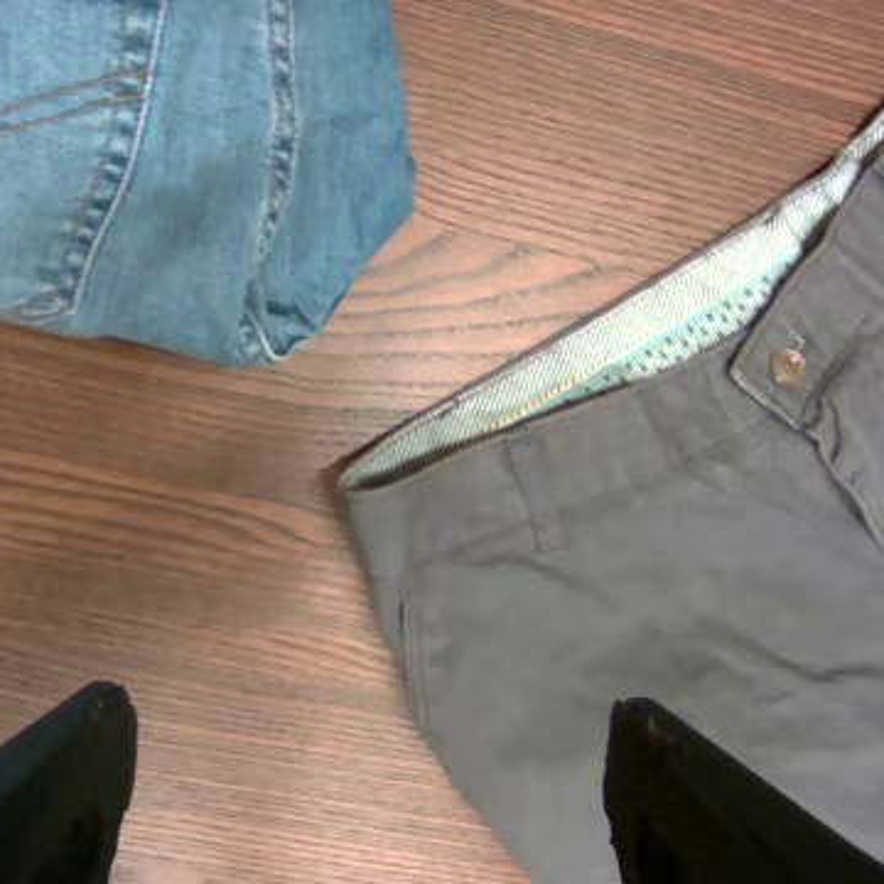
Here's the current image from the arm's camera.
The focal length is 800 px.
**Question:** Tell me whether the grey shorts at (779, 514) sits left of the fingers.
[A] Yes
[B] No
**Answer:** B

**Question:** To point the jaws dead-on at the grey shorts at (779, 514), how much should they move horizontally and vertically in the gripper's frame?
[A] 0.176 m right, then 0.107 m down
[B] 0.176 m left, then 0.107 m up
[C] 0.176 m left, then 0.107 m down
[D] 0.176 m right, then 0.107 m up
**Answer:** A

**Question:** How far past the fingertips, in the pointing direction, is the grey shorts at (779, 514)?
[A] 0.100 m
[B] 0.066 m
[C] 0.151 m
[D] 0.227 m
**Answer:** D

